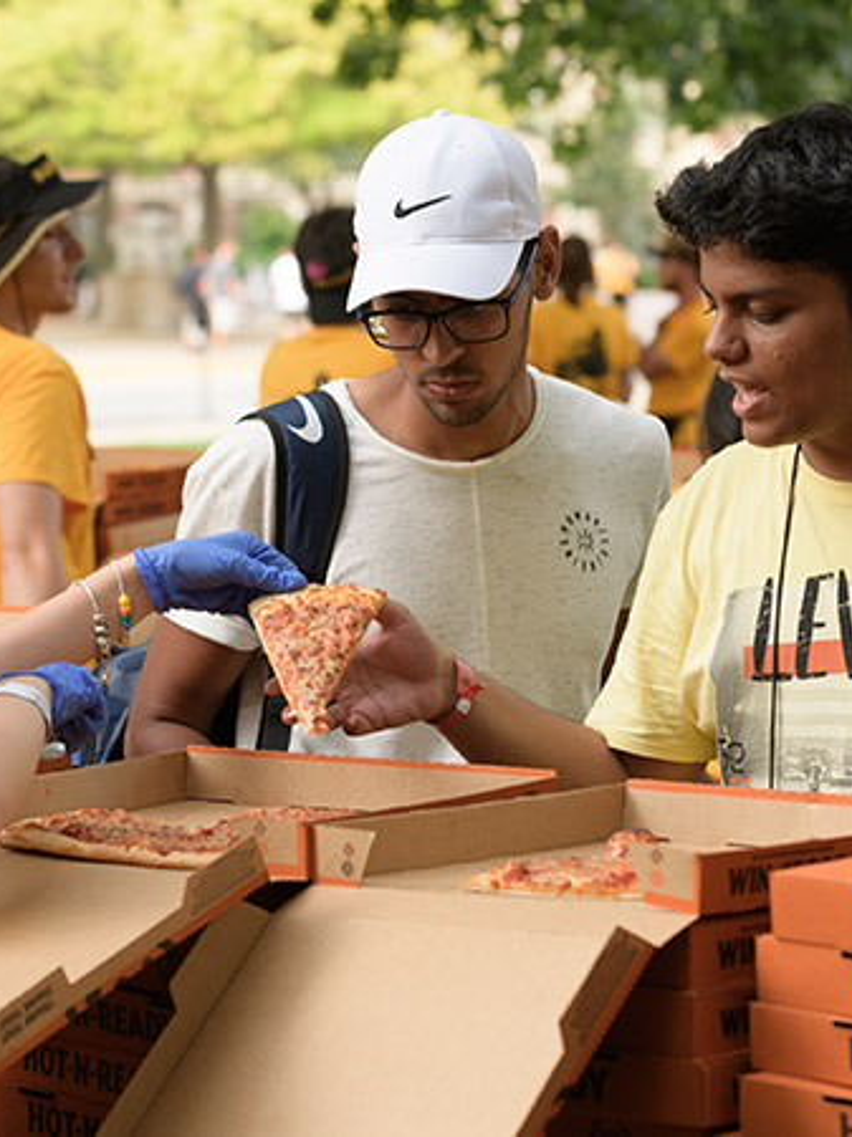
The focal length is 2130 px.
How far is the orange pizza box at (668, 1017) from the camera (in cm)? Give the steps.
Edges: (610, 1026), (749, 1023)
Actual size ≈ 16.4 cm
Size in pixels = √((749 − 610)² + (1026 − 1023)²) = 139 px
Depth = focal length × actual size / size in pixels = 2130 × 16.4 / 139 = 251.3 cm
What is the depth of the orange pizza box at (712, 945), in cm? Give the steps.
Edges: (639, 983), (766, 913)
Actual size ≈ 17.3 cm
Size in pixels = √((766 − 639)² + (983 − 913)²) = 145 px
Depth = focal length × actual size / size in pixels = 2130 × 17.3 / 145 = 254.1 cm
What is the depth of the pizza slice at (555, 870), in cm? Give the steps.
Edges: (469, 887), (666, 841)
Actual size ≈ 26.5 cm
Size in pixels = √((666 − 469)² + (887 − 841)²) = 202 px
Depth = focal length × actual size / size in pixels = 2130 × 26.5 / 202 = 279.4 cm
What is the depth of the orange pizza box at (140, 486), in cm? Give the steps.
Edges: (94, 454), (199, 454)
Actual size ≈ 32.9 cm
Size in pixels = 199 − 94 = 105 px
Depth = focal length × actual size / size in pixels = 2130 × 32.9 / 105 = 667.4 cm
